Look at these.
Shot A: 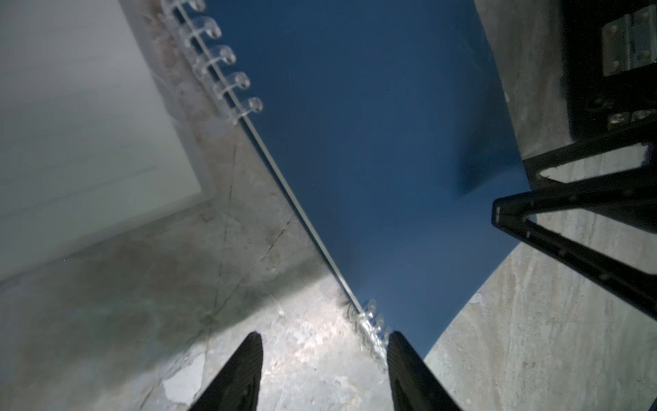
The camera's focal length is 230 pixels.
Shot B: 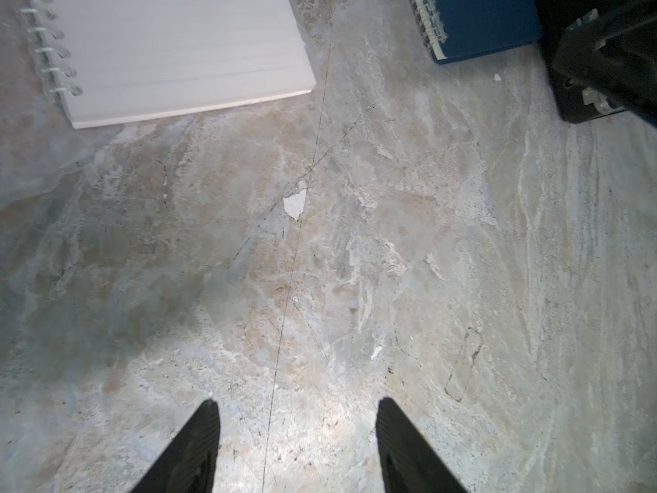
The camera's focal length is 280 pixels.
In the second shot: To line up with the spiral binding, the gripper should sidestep left.
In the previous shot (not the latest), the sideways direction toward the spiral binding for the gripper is left.
